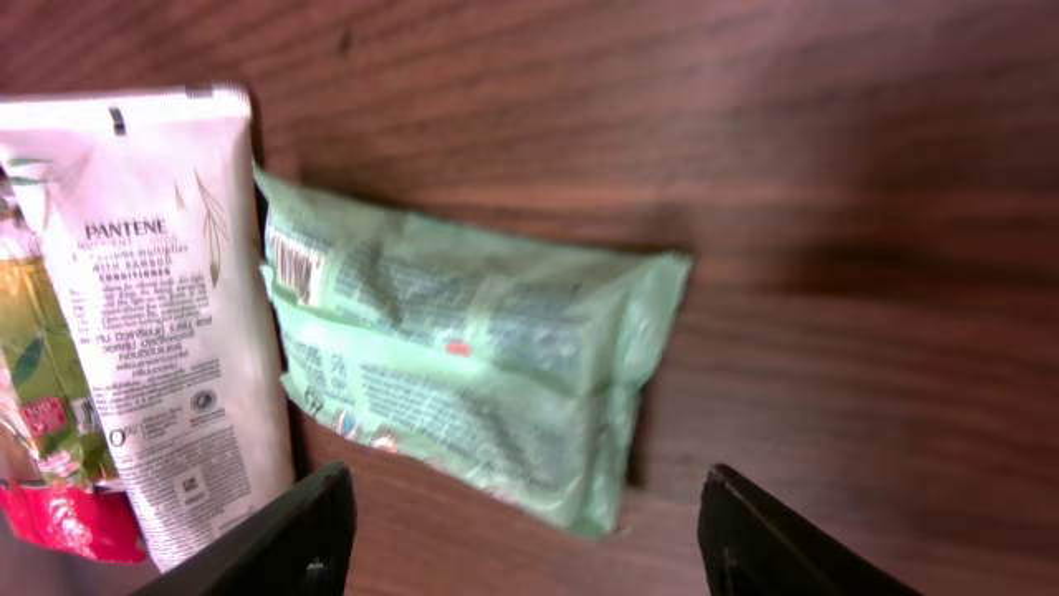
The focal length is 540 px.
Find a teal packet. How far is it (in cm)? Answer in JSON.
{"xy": [472, 336], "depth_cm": 13.4}
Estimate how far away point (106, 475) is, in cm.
24.0
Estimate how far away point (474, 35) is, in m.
0.14
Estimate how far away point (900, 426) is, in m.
0.12
